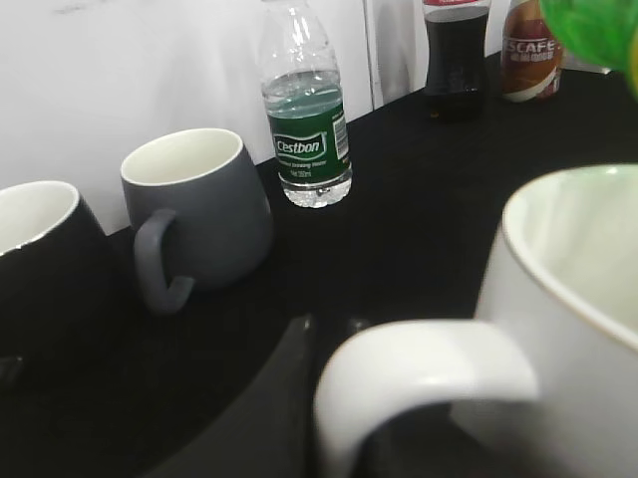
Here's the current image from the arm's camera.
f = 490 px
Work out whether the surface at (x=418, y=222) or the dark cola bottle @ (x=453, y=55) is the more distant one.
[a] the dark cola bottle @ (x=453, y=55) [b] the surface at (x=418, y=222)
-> a
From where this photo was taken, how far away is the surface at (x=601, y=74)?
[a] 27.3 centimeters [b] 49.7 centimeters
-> b
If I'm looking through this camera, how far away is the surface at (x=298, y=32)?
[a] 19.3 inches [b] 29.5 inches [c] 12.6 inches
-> c
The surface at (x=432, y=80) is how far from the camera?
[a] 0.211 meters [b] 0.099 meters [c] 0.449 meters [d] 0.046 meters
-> c
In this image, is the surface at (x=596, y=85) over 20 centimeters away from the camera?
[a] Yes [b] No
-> a
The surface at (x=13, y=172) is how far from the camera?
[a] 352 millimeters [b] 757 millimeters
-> a
